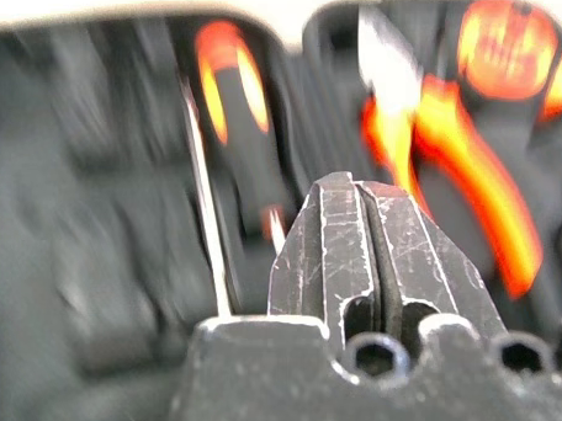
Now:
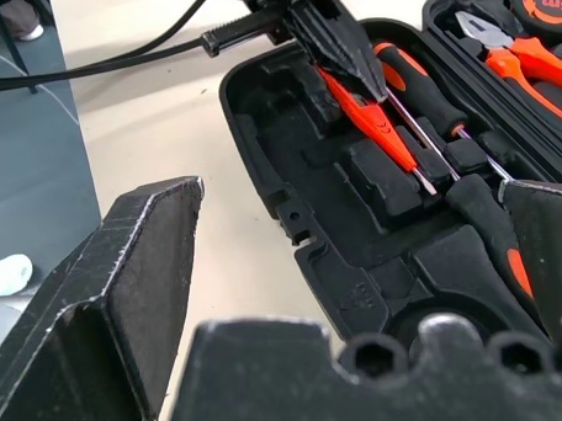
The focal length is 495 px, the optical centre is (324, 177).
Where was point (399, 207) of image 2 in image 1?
[106, 350]
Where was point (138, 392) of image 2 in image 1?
on the gripper
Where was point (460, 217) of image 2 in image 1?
hidden
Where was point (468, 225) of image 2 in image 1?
out of view
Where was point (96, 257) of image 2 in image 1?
on the gripper
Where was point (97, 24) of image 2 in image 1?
out of view
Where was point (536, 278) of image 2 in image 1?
on the gripper
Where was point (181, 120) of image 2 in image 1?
out of view
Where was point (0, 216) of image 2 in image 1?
out of view
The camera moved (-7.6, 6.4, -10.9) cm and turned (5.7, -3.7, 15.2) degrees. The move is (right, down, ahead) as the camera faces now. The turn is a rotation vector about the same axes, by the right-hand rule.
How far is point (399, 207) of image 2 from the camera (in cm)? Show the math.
Same point in image 1: (106, 350)
Lens distortion: small
Without the rotation = (106, 350) rotated by (-5.7, 3.7, -15.2) degrees = (194, 451)
Disparity in y = 451 - 207 = 244 px
Pixels from centre = 451 - 177 = 274 px
Depth = (focal length * move down - pixels from centre * move ahead) / disparity = (495 * 6.4 - 274 * (-10.9)) / 244 = (3168 - (-2986.6)) / 244 = 6154.6 / 244 = 25.2 cm
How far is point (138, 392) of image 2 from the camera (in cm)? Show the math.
Same point in image 1: it moves with the camera, so can't triangulate
Depth by eye ≈ 6.6 cm
